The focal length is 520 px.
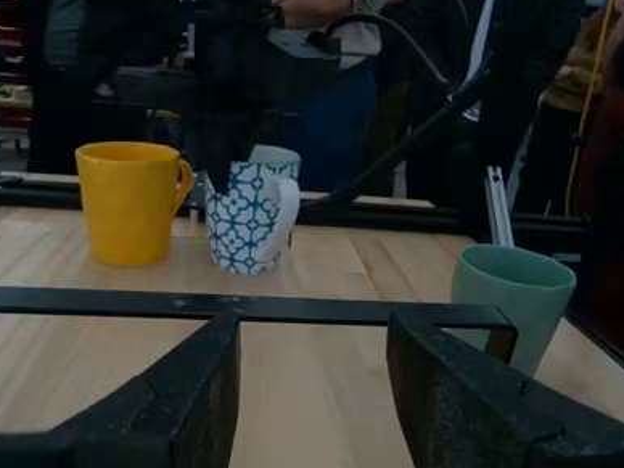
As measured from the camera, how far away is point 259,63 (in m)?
0.377

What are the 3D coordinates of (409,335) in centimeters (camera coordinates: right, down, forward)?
(1.7, 1.8, 9.4)

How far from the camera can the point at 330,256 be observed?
662 mm

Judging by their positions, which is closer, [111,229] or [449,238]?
[111,229]

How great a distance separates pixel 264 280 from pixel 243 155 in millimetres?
186

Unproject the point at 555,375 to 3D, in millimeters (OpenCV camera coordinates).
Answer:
(211, 123, 462)

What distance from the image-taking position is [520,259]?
0.463 m

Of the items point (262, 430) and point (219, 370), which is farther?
point (262, 430)

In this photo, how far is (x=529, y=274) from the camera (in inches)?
18.05

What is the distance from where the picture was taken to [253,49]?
0.374 m

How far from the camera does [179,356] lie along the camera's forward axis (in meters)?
0.081

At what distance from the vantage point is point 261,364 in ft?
1.366

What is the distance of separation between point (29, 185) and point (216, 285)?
1.318 feet

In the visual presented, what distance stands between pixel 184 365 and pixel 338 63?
33.6cm

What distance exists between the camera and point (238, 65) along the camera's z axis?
14.81 inches

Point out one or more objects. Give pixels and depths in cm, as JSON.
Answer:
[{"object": "orange-yellow mug", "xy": [131, 198], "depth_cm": 47.2}]

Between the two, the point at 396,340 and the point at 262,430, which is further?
the point at 262,430

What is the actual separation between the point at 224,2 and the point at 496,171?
533 millimetres
